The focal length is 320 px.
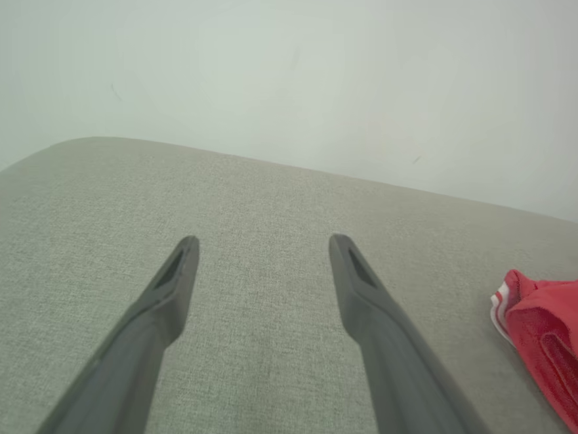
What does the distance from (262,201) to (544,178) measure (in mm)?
621

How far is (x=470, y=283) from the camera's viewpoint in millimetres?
281

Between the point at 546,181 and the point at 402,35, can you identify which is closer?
the point at 402,35

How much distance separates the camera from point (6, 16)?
488 mm

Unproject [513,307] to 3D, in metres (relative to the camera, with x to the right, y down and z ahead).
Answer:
(0.155, 0.063, 0.226)

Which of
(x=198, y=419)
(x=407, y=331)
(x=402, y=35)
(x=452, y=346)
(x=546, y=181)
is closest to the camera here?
(x=407, y=331)

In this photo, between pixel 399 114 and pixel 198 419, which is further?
pixel 399 114

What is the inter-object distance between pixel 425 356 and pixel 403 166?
2.038ft

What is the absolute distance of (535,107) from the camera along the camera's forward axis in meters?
0.589

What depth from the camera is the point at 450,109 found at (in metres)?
0.592

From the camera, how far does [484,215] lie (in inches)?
16.99

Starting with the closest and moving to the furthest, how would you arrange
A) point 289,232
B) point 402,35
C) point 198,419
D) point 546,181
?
point 198,419 → point 289,232 → point 402,35 → point 546,181

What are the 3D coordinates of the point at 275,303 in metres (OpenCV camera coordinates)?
(-0.009, 0.061, 0.220)

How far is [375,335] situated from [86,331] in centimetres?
18.0

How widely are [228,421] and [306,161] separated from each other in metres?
0.529

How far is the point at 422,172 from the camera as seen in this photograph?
2.132 feet

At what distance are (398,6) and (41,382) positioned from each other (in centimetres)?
62.5

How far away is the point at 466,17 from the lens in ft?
1.706

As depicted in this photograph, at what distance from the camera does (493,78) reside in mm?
565

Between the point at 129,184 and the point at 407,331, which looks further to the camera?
the point at 129,184

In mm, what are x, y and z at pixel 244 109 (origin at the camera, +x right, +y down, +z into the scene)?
(-82, -196, 585)

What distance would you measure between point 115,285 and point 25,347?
0.203 ft

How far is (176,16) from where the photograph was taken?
0.509 metres
